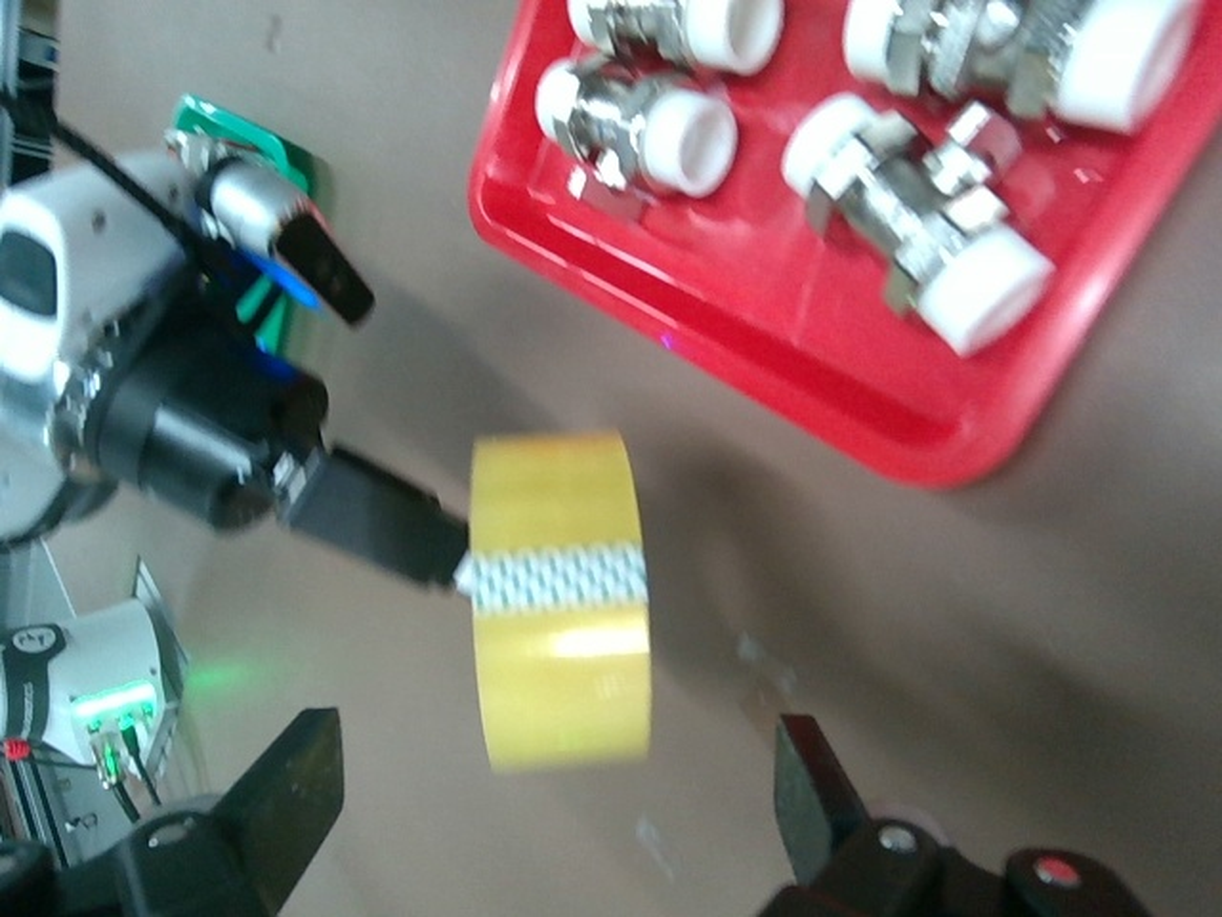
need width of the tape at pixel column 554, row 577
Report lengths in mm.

54 mm

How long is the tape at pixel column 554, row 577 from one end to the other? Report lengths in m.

0.114 m

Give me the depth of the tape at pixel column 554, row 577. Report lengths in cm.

23.4 cm

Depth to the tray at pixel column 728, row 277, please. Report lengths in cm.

35.5 cm

